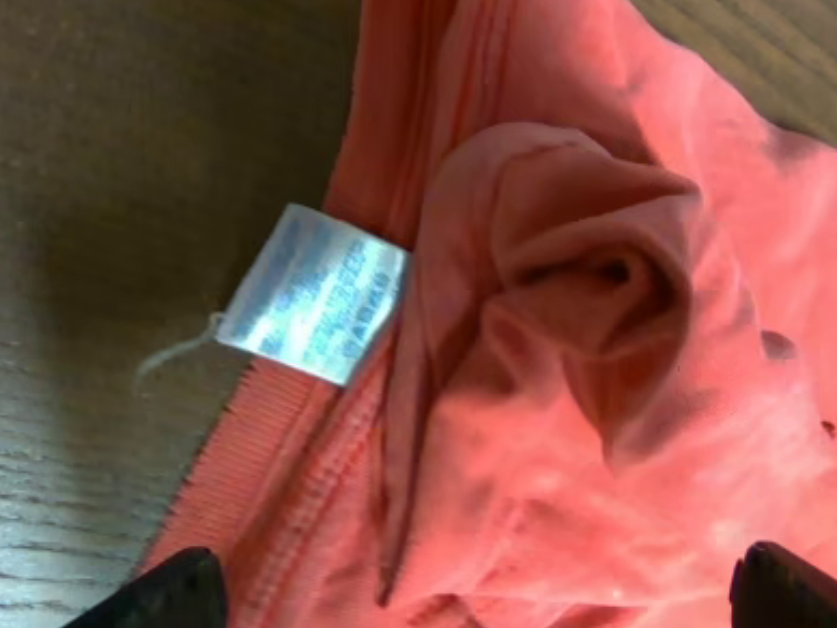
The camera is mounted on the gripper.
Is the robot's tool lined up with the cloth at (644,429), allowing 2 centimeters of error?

no

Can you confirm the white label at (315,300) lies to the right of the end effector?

no

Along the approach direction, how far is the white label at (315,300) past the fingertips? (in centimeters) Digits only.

6.0

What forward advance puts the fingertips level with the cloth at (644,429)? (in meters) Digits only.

0.055

